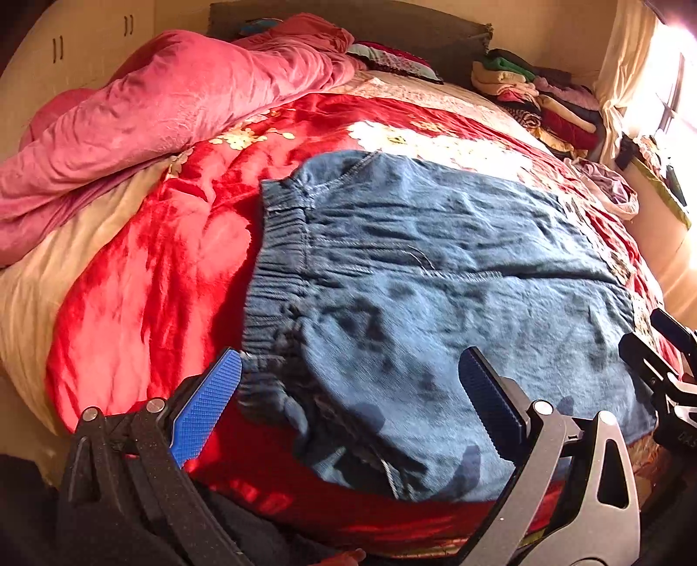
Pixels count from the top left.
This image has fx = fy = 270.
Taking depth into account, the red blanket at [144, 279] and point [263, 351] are 0.13 m apart.
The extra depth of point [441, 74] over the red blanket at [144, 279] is 1.28 m.
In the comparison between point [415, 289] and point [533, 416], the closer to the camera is point [533, 416].
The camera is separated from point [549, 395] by 0.15 m.
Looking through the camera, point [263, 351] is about 0.14 m away.
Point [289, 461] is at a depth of 0.12 m.
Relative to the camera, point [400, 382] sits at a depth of 0.13 m.
